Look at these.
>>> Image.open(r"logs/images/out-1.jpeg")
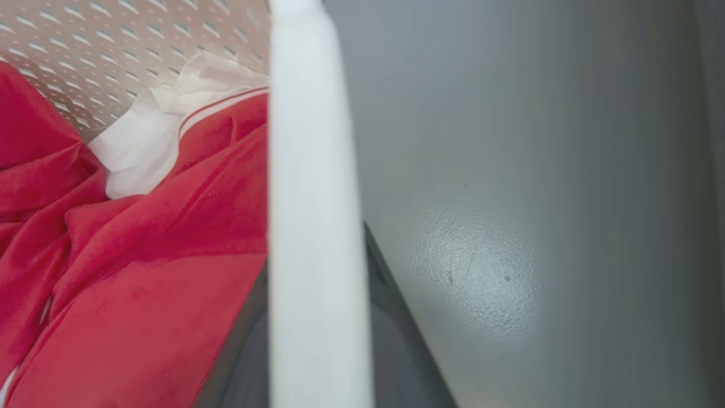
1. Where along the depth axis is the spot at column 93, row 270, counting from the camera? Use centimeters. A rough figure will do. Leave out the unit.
15
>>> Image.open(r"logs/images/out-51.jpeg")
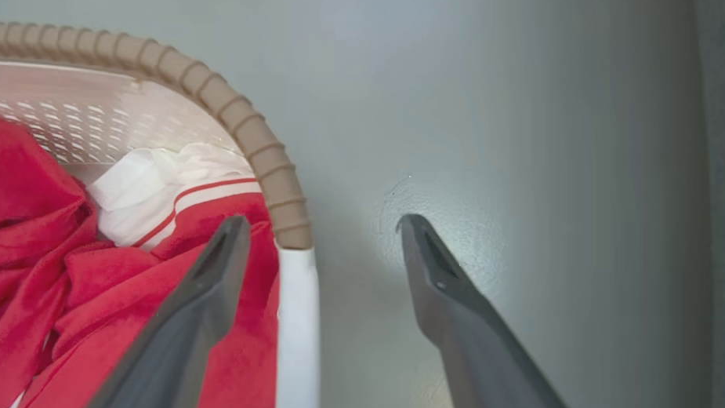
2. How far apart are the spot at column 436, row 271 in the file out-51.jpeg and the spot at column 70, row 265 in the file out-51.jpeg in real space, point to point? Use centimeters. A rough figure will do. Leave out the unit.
19
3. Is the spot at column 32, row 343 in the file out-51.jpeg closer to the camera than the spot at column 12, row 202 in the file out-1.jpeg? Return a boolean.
false
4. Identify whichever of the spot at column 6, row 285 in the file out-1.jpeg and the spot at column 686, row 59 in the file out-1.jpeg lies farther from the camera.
spot at column 686, row 59 in the file out-1.jpeg
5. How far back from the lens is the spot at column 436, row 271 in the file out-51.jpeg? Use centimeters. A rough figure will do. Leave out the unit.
9
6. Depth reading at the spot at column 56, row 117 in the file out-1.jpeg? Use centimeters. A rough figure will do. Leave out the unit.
16
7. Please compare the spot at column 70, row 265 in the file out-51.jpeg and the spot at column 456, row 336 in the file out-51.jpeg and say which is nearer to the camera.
spot at column 456, row 336 in the file out-51.jpeg
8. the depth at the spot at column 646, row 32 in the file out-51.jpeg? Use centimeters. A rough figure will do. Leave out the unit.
19
